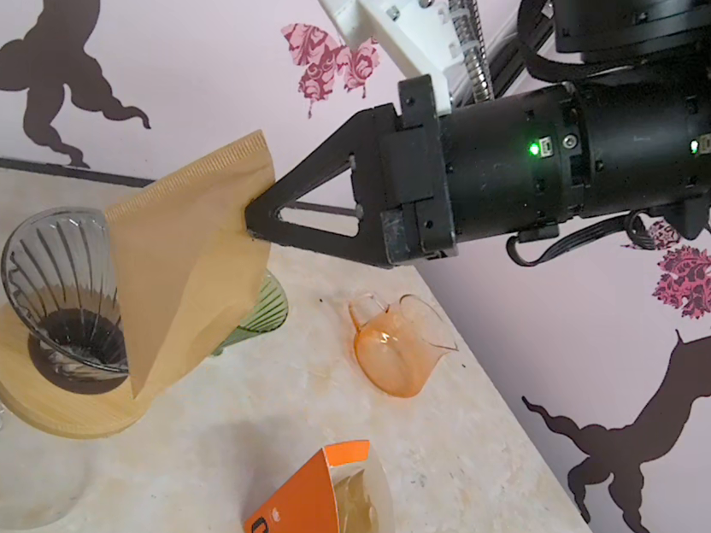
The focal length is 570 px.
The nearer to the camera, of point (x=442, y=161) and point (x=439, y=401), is point (x=442, y=161).
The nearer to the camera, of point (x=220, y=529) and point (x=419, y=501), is point (x=220, y=529).
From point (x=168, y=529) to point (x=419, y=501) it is 27.9 cm.
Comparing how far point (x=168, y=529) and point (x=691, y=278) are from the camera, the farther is point (x=691, y=278).
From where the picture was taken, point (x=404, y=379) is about 68.5 cm away.
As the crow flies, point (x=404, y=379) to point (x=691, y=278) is 39.1 cm.
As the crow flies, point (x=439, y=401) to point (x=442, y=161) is 56.1 cm.
